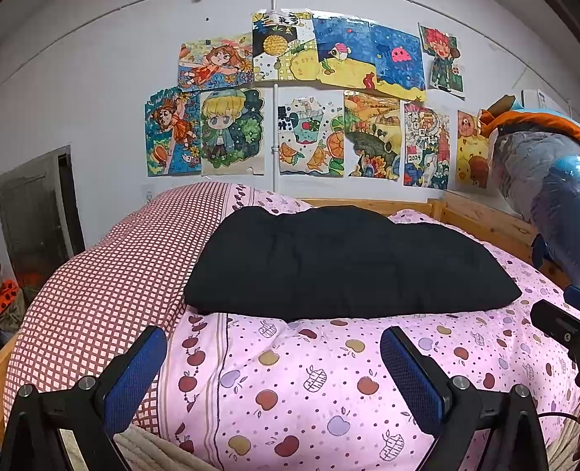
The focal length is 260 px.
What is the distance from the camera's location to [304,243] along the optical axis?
15.21 inches

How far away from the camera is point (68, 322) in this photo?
21.8cm

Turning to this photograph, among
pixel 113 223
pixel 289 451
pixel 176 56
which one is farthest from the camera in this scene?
pixel 113 223

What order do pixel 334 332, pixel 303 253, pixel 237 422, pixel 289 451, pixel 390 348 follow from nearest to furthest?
pixel 390 348
pixel 289 451
pixel 237 422
pixel 334 332
pixel 303 253

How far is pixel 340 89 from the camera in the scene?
0.910 meters

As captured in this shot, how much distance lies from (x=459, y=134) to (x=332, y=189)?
28.28 inches

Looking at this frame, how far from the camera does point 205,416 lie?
0.607ft

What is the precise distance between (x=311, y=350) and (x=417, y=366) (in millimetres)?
164

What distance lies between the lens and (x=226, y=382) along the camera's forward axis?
20.4 cm

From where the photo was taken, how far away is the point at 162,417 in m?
0.194

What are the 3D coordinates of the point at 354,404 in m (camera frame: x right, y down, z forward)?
(0.055, 0.136, 0.173)

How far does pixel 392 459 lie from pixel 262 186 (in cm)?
98.4

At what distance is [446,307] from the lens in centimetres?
29.7

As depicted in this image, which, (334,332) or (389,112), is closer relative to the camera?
(334,332)

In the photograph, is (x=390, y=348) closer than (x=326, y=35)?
Yes

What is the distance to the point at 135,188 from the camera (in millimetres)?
1004

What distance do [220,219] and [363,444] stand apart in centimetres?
47.3

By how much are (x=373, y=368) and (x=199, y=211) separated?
45.2cm

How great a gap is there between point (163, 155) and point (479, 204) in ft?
4.203

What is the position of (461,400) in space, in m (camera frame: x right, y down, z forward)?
(0.054, 0.049, 0.054)

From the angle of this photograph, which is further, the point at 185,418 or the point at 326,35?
the point at 326,35

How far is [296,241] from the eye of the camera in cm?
39.5

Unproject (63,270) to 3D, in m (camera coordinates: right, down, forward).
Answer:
(-0.359, 0.049, 0.289)
